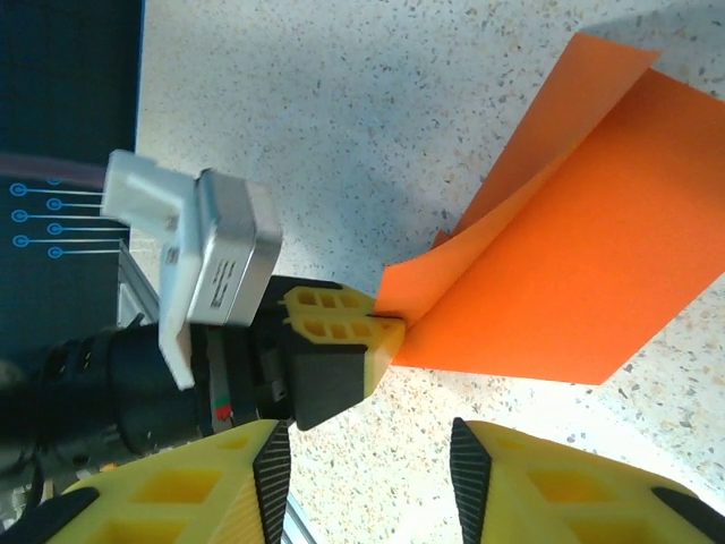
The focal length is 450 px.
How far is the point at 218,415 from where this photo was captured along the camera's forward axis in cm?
16.1

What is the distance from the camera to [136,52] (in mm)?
593

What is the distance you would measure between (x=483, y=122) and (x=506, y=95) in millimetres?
15

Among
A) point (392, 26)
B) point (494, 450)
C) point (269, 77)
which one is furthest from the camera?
point (269, 77)

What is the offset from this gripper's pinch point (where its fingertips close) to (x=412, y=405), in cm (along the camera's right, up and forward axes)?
(2.6, -3.7, 15.4)

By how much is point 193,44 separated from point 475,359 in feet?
1.37

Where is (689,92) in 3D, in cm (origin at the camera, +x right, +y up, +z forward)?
(10.6, 6.0, 14.3)

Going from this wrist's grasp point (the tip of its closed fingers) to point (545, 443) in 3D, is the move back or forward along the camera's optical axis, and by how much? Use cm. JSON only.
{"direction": "back", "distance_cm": 1.7}

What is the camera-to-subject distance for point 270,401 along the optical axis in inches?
8.06

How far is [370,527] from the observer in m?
0.28

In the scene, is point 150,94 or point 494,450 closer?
point 494,450

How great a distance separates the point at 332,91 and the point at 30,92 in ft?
1.60

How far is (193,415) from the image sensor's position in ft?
0.60

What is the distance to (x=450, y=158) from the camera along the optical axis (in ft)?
0.71

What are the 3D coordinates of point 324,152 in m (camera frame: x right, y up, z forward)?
(-0.026, 0.082, 0.292)

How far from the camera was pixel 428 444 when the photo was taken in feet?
0.79

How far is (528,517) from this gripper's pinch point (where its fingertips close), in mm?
42

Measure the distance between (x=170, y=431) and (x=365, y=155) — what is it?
0.581 feet

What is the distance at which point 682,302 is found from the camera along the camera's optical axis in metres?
0.15

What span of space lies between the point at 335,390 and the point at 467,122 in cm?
13.9

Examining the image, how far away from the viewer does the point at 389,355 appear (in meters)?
0.22

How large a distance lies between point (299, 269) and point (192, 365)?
15.4 cm

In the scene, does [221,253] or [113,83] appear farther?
[113,83]

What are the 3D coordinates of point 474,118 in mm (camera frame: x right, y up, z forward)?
(51, 74, 206)

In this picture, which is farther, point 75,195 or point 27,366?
point 75,195

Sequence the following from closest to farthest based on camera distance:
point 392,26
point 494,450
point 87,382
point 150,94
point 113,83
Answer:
point 494,450 → point 87,382 → point 392,26 → point 150,94 → point 113,83

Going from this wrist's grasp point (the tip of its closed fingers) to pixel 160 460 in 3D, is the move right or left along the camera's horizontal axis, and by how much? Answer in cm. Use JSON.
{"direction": "left", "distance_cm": 3.4}
